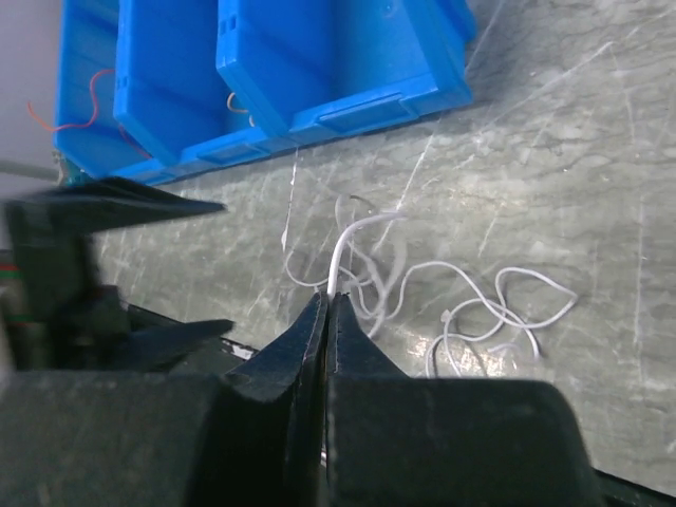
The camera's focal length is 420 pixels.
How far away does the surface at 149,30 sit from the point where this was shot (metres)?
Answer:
0.404 m
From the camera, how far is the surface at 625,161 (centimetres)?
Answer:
25.2 cm
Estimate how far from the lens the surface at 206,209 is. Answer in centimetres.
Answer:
27.2 cm
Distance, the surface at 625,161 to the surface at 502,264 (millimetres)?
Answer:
97 mm
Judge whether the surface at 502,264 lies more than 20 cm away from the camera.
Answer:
yes
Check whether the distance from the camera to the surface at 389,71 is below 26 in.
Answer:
yes
